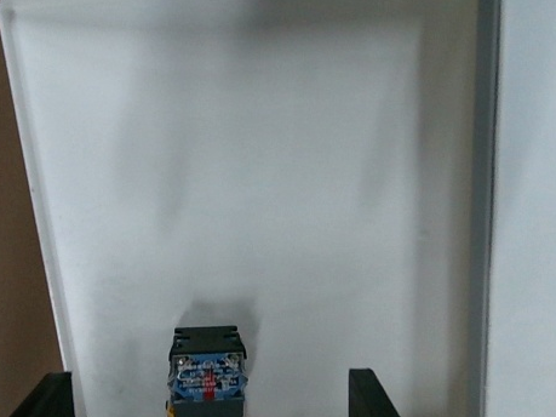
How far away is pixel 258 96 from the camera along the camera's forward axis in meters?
0.22

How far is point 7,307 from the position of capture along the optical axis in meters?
0.43

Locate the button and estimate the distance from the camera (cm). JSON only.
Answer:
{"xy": [206, 405], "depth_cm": 21.3}

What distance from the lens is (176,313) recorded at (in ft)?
0.80

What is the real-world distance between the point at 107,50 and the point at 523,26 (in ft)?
0.55

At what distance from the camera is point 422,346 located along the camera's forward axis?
266mm

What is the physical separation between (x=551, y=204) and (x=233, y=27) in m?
0.15

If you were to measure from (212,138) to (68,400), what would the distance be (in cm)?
13.1

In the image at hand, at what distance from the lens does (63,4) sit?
187mm

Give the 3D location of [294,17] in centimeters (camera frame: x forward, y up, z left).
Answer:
(21.4, 8.7, -0.7)

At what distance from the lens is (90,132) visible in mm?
219

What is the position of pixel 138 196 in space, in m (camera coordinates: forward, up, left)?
(0.230, 0.006, 0.070)

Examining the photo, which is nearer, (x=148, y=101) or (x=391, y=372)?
(x=148, y=101)

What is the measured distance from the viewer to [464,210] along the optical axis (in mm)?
249

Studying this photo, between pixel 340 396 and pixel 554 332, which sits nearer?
pixel 554 332

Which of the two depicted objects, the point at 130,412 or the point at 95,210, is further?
the point at 130,412

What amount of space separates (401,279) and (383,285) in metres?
0.01

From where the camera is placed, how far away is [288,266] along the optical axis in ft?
0.80
